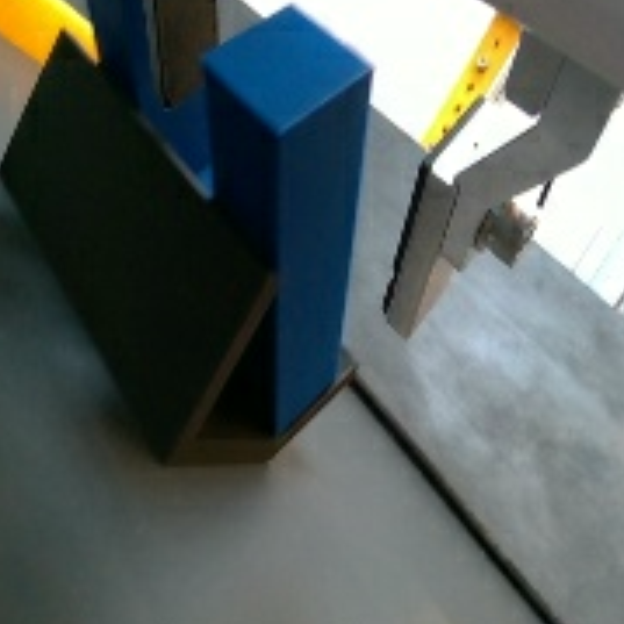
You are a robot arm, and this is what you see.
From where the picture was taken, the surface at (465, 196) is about 10 cm away.
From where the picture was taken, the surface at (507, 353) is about 40 cm away.
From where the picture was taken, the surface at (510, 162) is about 10 cm away.
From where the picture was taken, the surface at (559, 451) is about 36 cm away.
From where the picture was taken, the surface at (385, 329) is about 40 cm away.
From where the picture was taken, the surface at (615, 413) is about 38 cm away.
